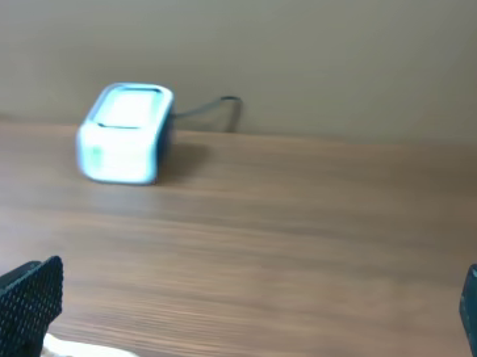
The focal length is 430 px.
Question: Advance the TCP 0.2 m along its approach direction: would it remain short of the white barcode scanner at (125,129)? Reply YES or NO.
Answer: YES

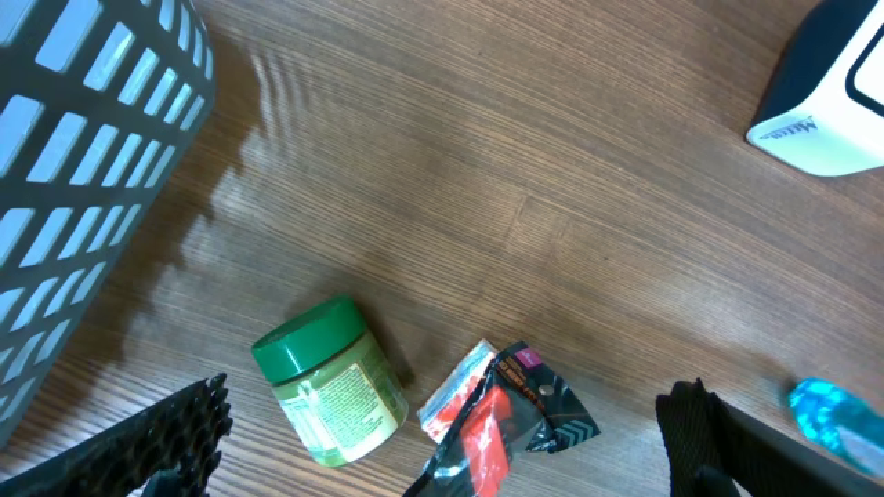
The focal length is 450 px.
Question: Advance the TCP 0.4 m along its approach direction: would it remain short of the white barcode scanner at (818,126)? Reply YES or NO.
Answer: NO

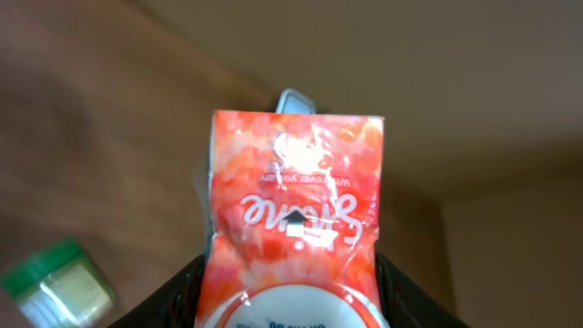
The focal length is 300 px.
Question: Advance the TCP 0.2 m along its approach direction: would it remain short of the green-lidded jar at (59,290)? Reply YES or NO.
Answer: NO

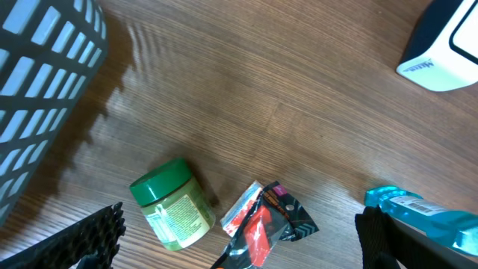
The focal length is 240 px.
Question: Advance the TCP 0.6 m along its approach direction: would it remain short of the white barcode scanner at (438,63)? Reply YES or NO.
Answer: NO

